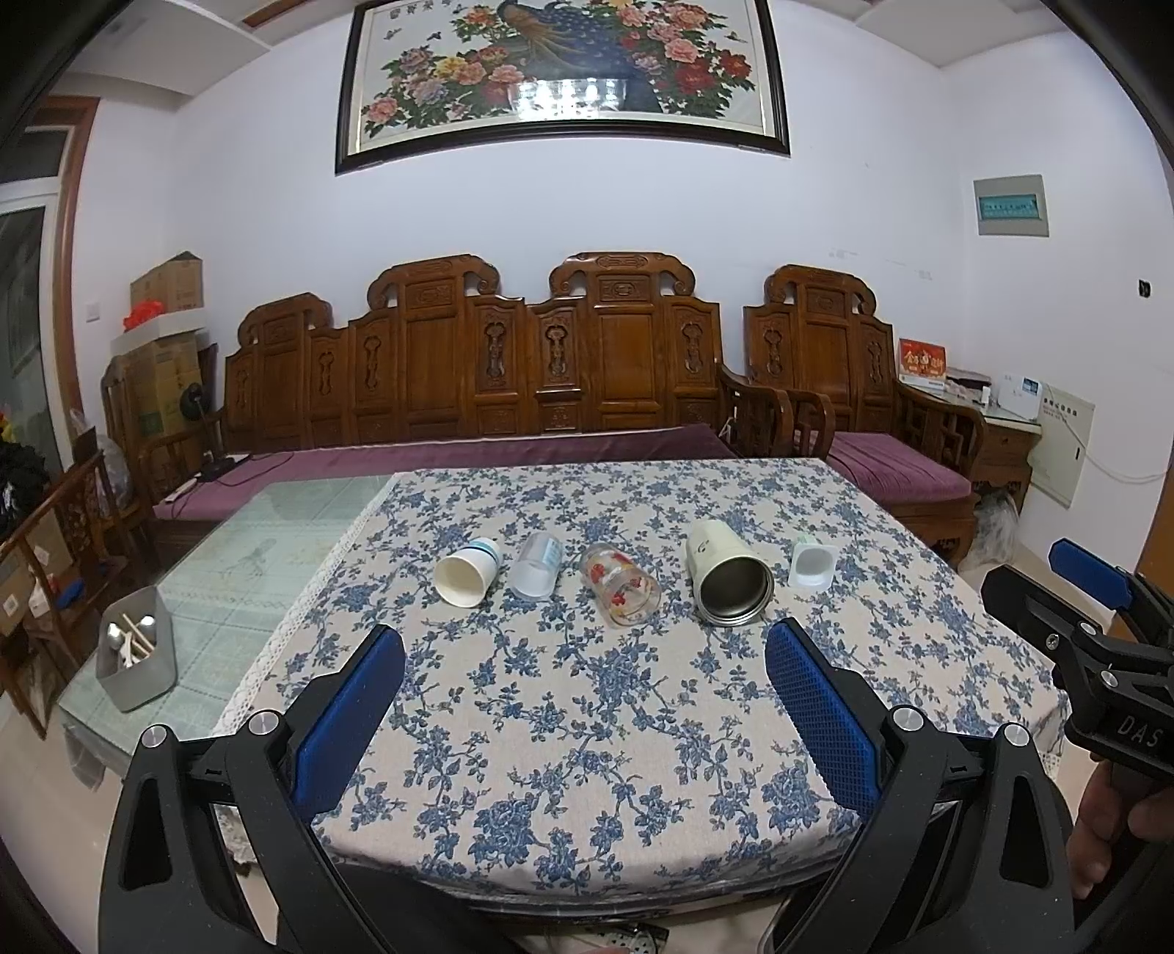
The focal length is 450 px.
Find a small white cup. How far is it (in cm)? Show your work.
Location: (462, 577)
Endpoints: (445, 557), (492, 583)
Span in the image = √((492 - 445)² + (583 - 557)²) = 54 px
Physical span ≈ 6.4 cm
Depth = focal length · physical span / span in the image = 450 · 6.4 / 54 = 53.3 cm
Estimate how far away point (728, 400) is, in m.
1.473
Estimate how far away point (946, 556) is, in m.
1.159
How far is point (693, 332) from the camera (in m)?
1.513
